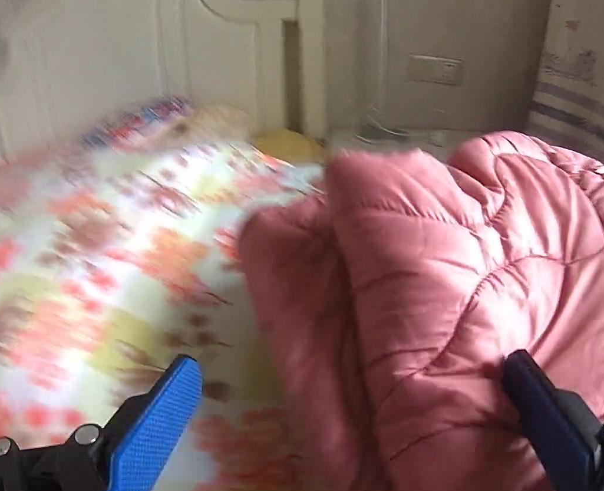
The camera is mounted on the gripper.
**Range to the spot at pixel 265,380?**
Approx. 19.1 cm.

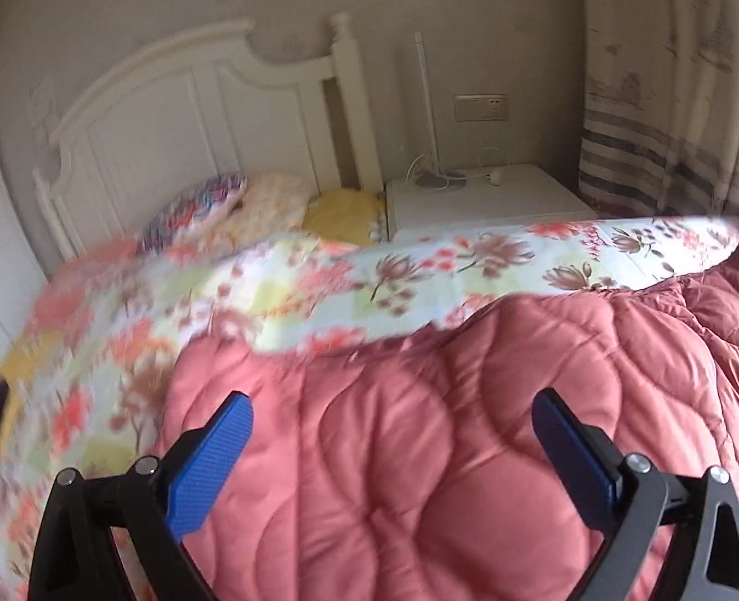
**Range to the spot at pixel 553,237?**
Approx. 36.8 cm.

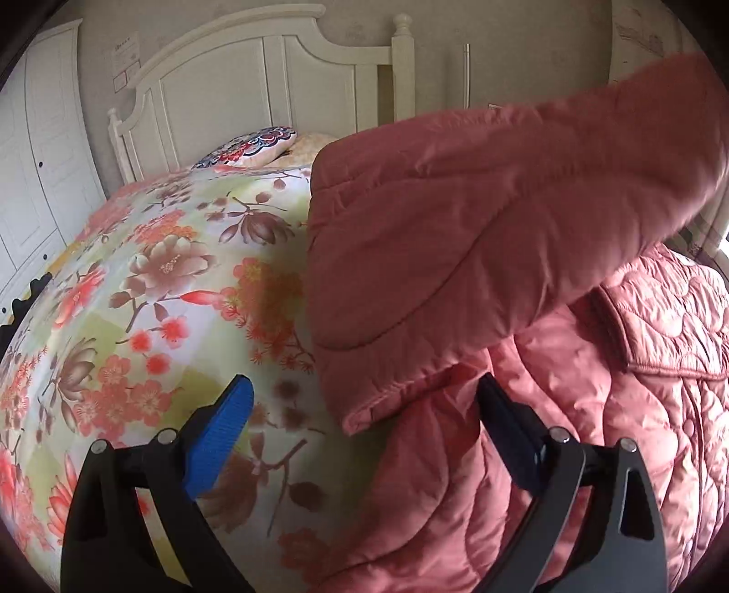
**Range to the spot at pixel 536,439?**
Approx. 6.5 cm.

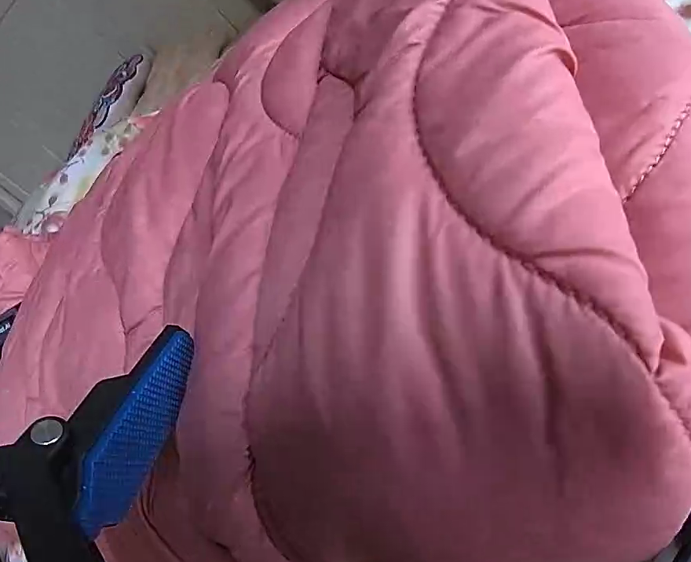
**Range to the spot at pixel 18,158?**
Approx. 141.2 cm.

